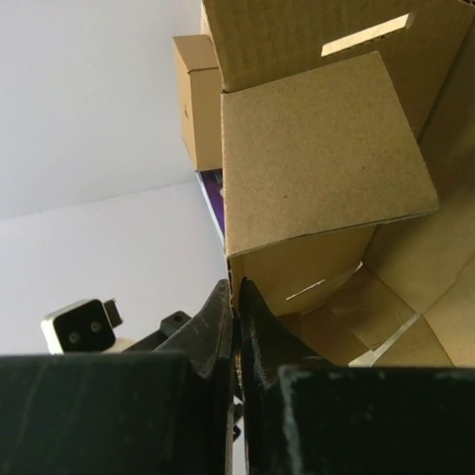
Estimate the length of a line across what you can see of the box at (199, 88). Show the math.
Actual size ≈ 19.6 cm
Opposite edges: (194, 36), (207, 170)
Apparent size = √((207 - 194)² + (170 - 36)²) = 135 px
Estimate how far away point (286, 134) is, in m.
0.109
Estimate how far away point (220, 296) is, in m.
0.126
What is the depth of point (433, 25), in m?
0.127
